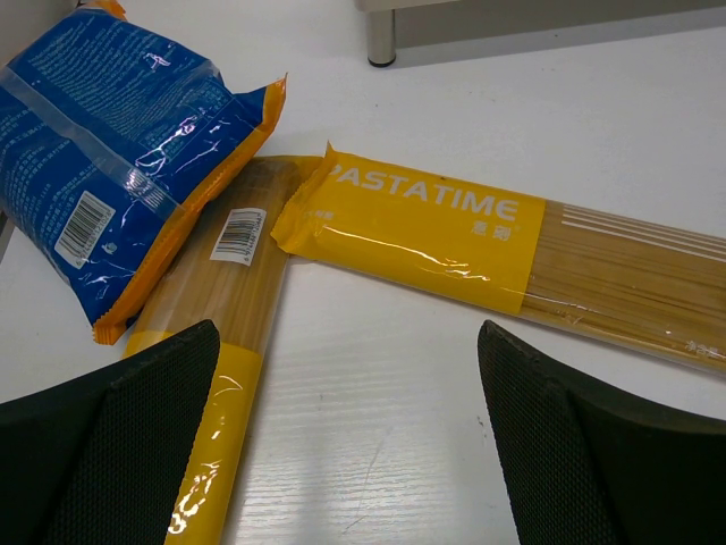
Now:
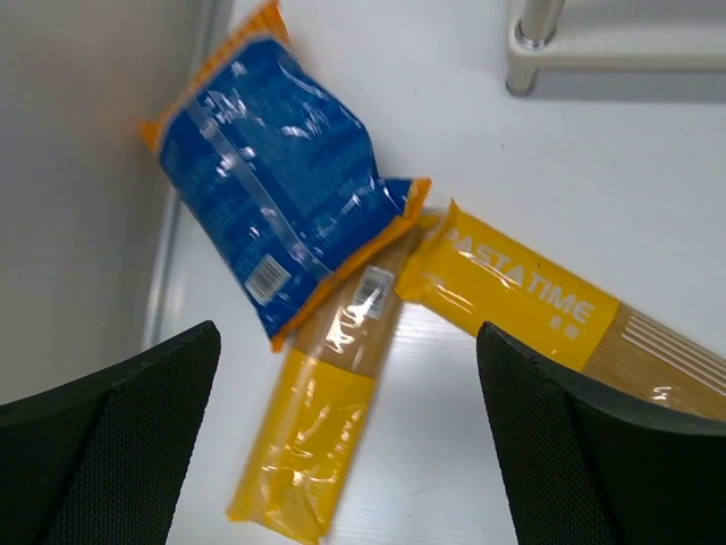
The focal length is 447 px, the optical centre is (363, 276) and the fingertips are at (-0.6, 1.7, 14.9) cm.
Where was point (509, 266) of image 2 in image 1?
[408, 184]
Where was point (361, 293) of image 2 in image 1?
[223, 238]
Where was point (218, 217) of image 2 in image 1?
[22, 172]
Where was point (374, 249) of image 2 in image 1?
[231, 168]
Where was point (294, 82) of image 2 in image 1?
[127, 33]
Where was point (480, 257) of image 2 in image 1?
[371, 182]
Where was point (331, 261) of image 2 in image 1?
[176, 189]
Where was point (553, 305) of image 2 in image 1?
[470, 210]
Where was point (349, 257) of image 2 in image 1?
[201, 183]
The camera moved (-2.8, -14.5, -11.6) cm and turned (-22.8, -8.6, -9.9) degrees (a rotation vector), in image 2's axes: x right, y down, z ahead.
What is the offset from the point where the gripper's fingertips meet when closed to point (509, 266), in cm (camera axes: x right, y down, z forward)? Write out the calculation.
Same point in image 1: (408, 184)
Lens distortion: small
Corrected for the turn = (408, 184) rotated by (22.8, 8.6, 9.9) degrees = (530, -18)
Shift in y = -18 - 266 = -284 px
Pixels from centre = -18 - 276 = -294 px
Depth = (focal length · move down - pixels from centre · move ahead) / shift = (447 · (-14.5) - (-294) · (-11.6)) / (-284) = (-6481.5 - 3410.4) / (-284) = -9891.9 / (-284) = 34.8 cm
Right of the camera = (x - centre x) · depth / focal length = (509 - 363) · 34.8 / 447 = 11.4 cm
Down from the camera = (y - centre y) · depth / focal length = (266 - 276) · 34.8 / 447 = -0.8 cm
From the fingertips = (right, down, depth) - fingertips = (11.4, -0.8, 34.8) - (-0.6, 1.7, 14.9) = (12.0, -2.5, 19.9) cm
Is that point where the fingertips would close? no
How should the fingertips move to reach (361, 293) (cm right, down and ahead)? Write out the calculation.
Same point in image 1: (223, 238)
Lens distortion: small
Corrected for the turn = (223, 238) rotated by (22.8, 8.6, 9.9) degrees = (307, 26)
Shift in y = 26 - 293 = -267 px
Pixels from centre = 26 - 276 = -250 px
Depth = (focal length · move down - pixels from centre · move ahead) / shift = (447 · (-14.5) - (-250) · (-11.6)) / (-267) = (-6481.5 - 2900) / (-267) = -9381.5 / (-267) = 35.1 cm
Right of the camera = (x - centre x) · depth / focal length = (361 - 363) · 35.1 / 447 = -0.2 cm
Down from the camera = (y - centre y) · depth / focal length = (293 - 276) · 35.1 / 447 = 1.3 cm
From the fingertips = (right, down, depth) - fingertips = (-0.2, 1.3, 35.1) - (-0.6, 1.7, 14.9) = (0.4, -0.4, 20.2) cm
Is that point where the fingertips would close? no
